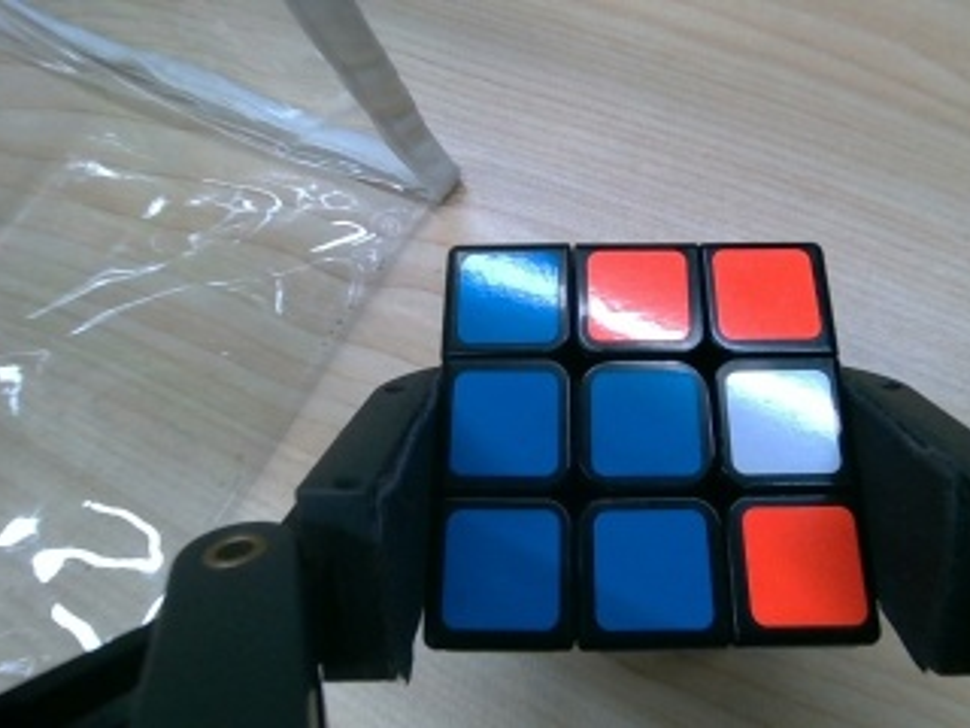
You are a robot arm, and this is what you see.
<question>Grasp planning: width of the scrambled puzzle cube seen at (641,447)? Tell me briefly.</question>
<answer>roughly 2.1 inches</answer>
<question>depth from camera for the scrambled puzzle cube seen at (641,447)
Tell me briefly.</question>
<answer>Depth: 3.4 inches.</answer>
